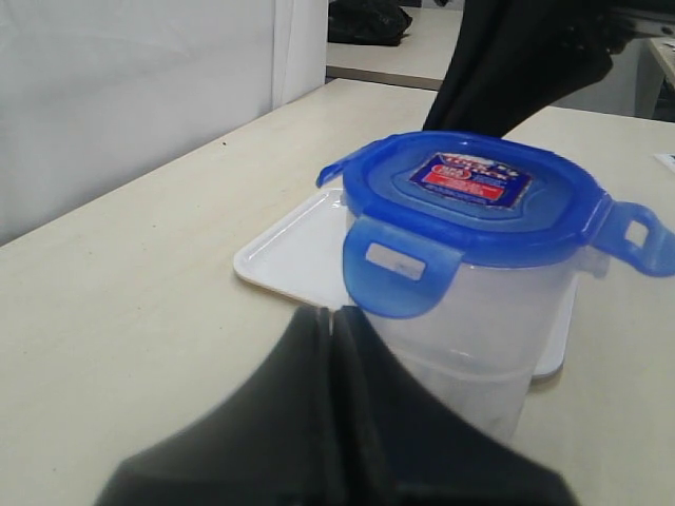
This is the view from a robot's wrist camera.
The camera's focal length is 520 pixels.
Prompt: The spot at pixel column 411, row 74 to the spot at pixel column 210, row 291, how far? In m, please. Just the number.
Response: 0.827

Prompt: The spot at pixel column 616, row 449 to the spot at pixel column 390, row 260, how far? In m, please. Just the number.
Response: 0.231

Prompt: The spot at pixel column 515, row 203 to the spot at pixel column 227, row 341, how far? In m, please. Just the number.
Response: 0.252

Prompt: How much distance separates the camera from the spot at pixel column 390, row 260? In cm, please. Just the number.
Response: 14.7

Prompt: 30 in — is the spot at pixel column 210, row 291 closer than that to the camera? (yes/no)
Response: yes

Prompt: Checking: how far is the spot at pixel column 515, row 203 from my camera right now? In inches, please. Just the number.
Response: 6.5

